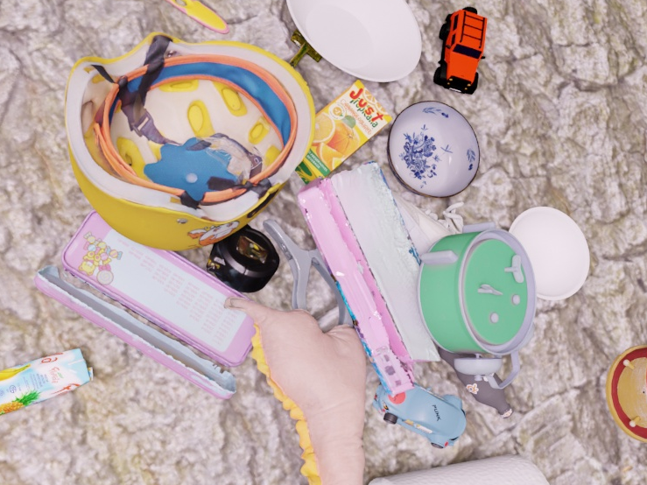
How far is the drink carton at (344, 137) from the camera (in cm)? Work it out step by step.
Opposite edges: (296, 171), (379, 102)
Real span ≈ 12.0 cm
Apparent span = √((379 − 296)² + (171 − 102)²) = 108 px
Focal length ≈ 800 px
Distance from the camera = focal length × real span / apparent span = 800 × 12.0 / 108 = 88.9 cm
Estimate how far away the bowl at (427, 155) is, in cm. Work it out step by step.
Opposite edges: (433, 100), (433, 197)
Real span ≈ 11.0 cm
Apparent span = 197 − 100 = 97 px
Distance from the camera = focal length × real span / apparent span = 800 × 11.0 / 97 = 90.7 cm
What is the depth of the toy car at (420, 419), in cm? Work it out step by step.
Opposite edges: (373, 400), (465, 427)
Real span ≈ 10.4 cm
Apparent span = √((465 − 373)² + (427 − 400)²) = 96 px
Distance from the camera = focal length × real span / apparent span = 800 × 10.4 / 96 = 86.7 cm
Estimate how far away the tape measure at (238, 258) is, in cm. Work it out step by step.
Opposite edges: (214, 243), (268, 282)
Real span ≈ 6.8 cm
Apparent span = √((268 − 214)² + (282 − 243)²) = 67 px
Distance from the camera = focal length × real span / apparent span = 800 × 6.8 / 67 = 81.2 cm
